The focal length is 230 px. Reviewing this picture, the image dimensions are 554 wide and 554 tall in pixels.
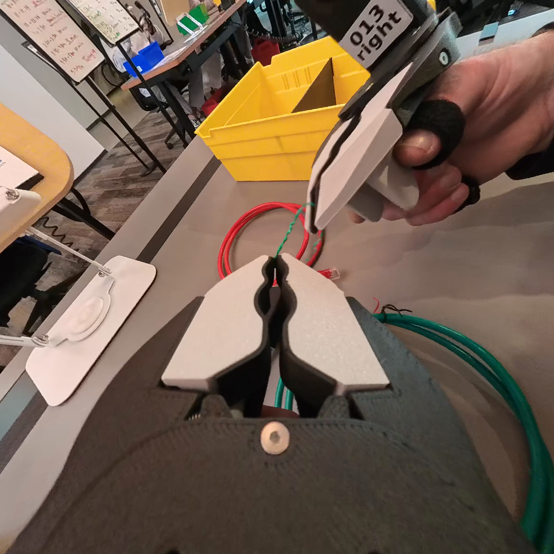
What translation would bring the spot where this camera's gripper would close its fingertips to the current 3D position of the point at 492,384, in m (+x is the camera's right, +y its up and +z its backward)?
(0.144, -0.083, -0.013)

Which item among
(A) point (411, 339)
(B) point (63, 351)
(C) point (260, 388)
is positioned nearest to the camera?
(A) point (411, 339)

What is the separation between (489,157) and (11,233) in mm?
456

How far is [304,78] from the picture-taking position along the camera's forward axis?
1.345ft

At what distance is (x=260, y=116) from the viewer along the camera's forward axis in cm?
45.6

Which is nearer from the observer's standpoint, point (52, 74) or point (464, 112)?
point (464, 112)

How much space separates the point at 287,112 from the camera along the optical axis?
474 millimetres

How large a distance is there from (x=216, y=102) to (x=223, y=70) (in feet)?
3.93

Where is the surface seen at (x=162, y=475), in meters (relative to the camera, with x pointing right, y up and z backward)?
(-0.022, -0.037, -0.044)

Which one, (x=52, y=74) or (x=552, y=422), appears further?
(x=52, y=74)

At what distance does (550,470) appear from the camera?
0.426ft

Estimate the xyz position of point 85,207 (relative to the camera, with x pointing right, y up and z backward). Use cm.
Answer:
(-135.8, 49.5, -165.2)

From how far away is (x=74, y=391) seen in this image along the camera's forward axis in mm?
310

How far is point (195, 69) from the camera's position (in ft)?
6.01

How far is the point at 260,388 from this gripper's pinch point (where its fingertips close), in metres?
0.14

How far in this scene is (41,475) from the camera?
0.858 feet

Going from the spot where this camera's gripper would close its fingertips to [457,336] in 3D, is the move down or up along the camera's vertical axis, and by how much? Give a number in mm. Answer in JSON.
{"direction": "down", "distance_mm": 53}

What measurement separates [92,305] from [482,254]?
521mm

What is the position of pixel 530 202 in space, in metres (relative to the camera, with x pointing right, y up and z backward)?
(0.237, 0.070, -0.217)

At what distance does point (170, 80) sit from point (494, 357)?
301.5 cm

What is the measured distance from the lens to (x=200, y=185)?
0.48m

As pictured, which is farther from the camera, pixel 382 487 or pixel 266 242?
pixel 266 242

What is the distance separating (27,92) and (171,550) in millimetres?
5120

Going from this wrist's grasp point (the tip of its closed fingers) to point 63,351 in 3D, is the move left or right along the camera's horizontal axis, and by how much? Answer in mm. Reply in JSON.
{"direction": "left", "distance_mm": 329}

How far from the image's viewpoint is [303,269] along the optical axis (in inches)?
4.37

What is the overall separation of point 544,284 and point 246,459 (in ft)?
0.84

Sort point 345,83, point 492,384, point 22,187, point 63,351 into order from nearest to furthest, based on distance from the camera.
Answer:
point 492,384
point 22,187
point 63,351
point 345,83
